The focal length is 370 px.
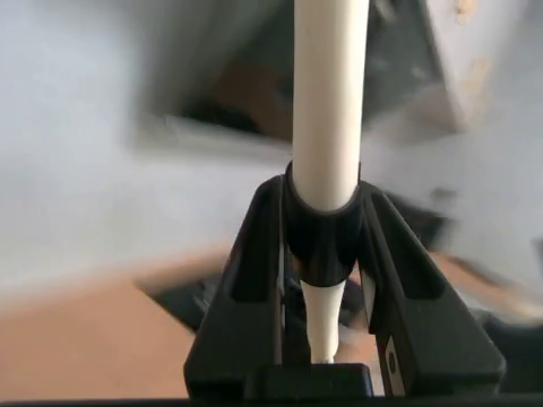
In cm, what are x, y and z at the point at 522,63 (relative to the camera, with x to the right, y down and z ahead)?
(122.3, -68.3, 172.4)

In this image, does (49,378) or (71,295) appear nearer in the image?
(49,378)

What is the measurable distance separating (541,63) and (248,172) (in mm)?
1648

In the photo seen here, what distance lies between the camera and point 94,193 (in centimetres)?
73.2

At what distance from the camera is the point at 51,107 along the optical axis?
58.3cm

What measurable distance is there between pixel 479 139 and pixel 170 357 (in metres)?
1.91

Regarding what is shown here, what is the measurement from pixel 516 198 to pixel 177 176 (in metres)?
1.77

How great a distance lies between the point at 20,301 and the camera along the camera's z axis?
69.2 centimetres

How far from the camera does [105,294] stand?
0.81 m

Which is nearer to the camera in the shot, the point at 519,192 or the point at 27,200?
the point at 27,200

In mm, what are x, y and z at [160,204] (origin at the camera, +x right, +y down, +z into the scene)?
(-267, 2, 911)

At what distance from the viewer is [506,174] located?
1.87m

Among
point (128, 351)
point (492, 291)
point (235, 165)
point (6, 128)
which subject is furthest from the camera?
point (492, 291)

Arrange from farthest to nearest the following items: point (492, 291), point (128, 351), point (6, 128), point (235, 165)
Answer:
1. point (492, 291)
2. point (235, 165)
3. point (128, 351)
4. point (6, 128)

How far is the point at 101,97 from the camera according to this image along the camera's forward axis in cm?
64.1

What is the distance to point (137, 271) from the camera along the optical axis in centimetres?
94.4

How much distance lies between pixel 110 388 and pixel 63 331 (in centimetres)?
15.0

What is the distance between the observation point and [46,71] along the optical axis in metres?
0.55

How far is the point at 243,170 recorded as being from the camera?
1142mm

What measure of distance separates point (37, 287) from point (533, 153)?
2.13 meters

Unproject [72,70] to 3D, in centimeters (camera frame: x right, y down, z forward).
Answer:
(-30.2, -20.3, 58.2)

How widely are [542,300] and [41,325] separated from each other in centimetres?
210.0

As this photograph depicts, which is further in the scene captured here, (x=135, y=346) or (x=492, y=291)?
(x=492, y=291)
